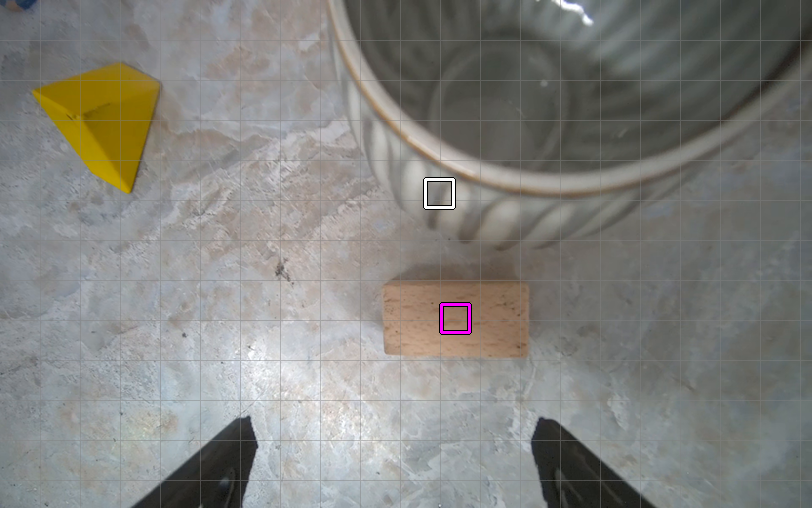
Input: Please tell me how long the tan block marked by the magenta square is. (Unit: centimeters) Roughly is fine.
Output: about 6cm
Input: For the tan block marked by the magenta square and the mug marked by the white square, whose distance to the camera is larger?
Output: the tan block
